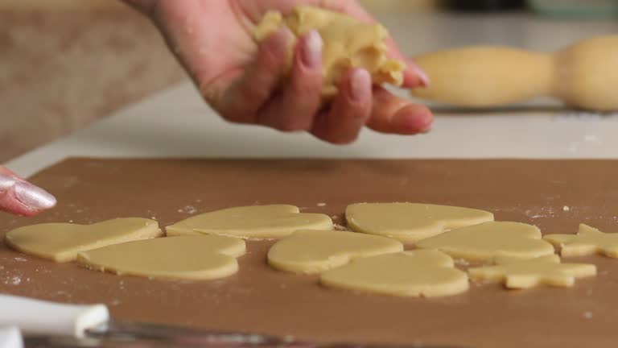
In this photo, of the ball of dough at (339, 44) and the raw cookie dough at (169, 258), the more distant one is the ball of dough.
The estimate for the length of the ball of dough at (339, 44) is 7.7 cm.
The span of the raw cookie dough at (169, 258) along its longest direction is 7.0 cm.
